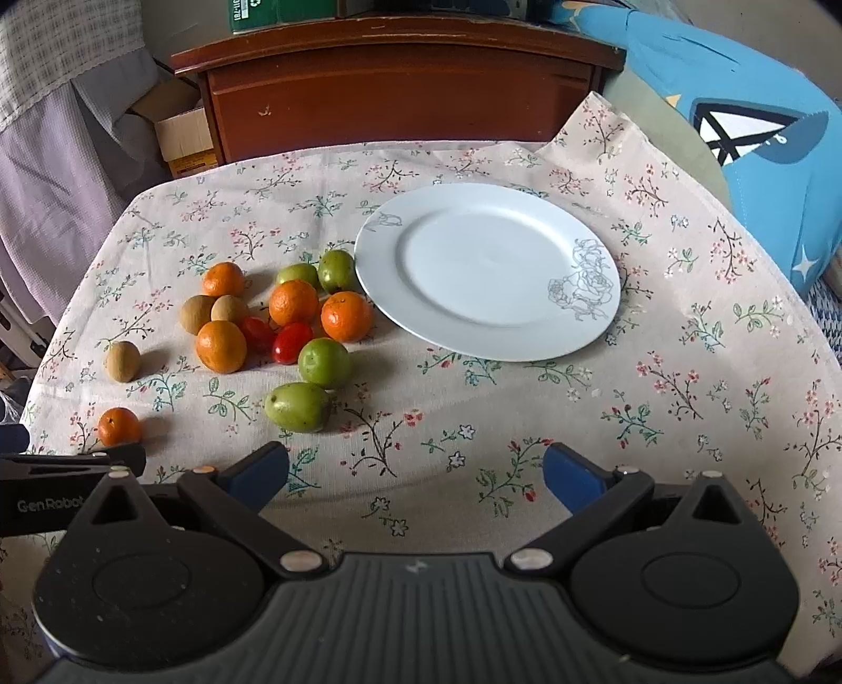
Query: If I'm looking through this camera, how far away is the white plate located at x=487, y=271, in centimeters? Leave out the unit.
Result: 28.7
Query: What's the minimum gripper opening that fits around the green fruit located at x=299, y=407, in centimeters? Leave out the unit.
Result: 2.6
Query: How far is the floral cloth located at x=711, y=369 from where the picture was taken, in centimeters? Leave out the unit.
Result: 23.7
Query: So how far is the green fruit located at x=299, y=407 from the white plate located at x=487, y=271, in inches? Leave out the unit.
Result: 6.8
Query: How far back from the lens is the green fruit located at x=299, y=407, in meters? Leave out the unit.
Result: 0.193
